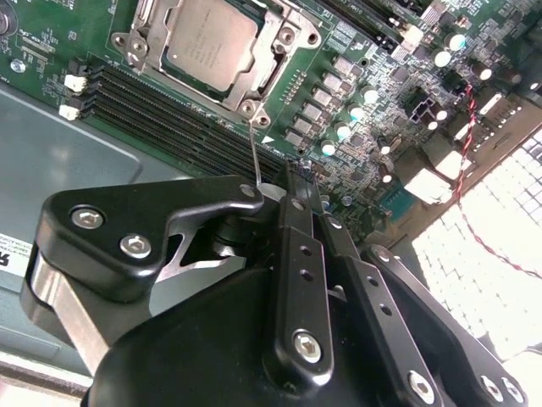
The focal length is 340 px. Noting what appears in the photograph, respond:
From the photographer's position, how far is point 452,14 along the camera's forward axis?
0.17 meters

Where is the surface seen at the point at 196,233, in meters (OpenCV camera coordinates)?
(-0.024, 0.010, 0.108)

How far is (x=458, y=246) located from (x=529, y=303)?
48 millimetres

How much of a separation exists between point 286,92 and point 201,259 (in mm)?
130

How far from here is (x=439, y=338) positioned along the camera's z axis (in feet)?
0.30

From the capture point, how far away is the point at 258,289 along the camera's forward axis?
8.2 centimetres

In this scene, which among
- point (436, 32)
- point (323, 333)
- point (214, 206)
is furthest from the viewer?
point (436, 32)

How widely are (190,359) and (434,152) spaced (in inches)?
7.54

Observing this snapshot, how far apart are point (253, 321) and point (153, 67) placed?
0.17m

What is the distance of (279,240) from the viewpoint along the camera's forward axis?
3.82 inches

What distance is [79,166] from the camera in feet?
0.65

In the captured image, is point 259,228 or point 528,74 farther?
point 528,74

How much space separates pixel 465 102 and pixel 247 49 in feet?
0.43

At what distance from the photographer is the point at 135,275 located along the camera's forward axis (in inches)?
2.65

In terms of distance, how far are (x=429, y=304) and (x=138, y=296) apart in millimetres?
82

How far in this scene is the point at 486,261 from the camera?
6.39 inches

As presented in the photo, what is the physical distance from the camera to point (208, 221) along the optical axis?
4.23 inches

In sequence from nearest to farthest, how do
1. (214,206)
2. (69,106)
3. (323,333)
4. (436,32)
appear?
(323,333) < (214,206) < (436,32) < (69,106)

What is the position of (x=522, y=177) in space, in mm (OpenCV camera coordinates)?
(125, -12, 164)

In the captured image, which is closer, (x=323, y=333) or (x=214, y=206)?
(x=323, y=333)

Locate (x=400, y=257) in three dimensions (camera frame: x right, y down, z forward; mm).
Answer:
(85, 36, 218)

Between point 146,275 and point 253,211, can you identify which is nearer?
point 146,275

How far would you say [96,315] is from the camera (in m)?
0.07
